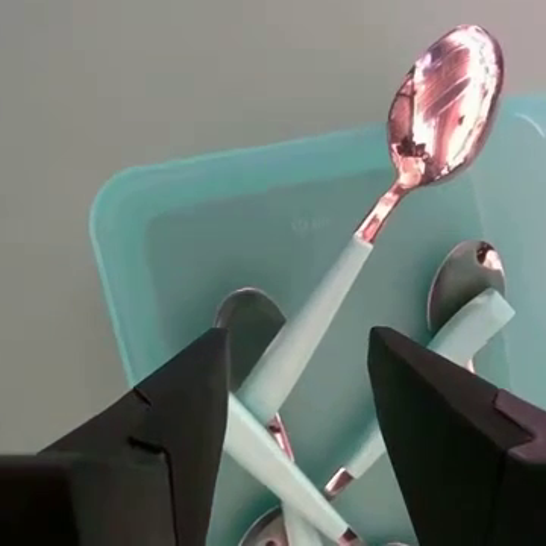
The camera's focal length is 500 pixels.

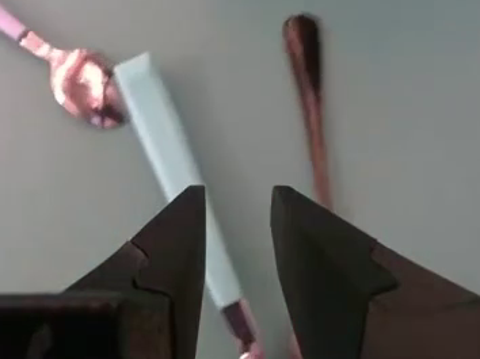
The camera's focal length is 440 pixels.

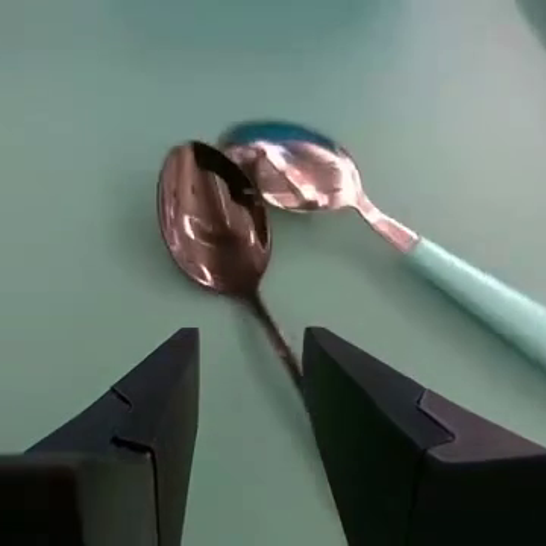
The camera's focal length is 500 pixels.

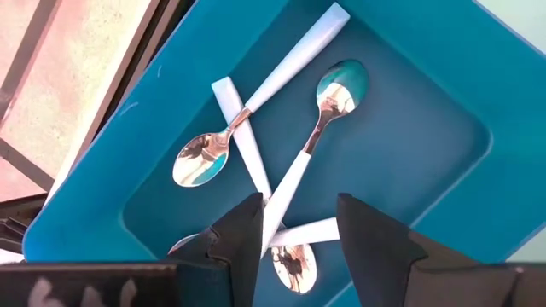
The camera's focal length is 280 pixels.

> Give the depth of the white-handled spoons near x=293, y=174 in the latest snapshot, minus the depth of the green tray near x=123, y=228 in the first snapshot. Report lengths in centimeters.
-4.2 cm
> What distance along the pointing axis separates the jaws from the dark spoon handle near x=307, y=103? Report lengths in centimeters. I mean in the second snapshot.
7.9 cm
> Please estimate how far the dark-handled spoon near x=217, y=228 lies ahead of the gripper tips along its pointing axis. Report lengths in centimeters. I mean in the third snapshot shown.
6.5 cm
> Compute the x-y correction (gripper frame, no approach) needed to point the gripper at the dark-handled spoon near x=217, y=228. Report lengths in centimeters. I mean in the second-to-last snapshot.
left by 1.1 cm / up by 1.1 cm
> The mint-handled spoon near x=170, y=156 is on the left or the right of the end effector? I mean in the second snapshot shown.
left
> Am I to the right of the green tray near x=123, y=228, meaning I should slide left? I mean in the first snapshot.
yes
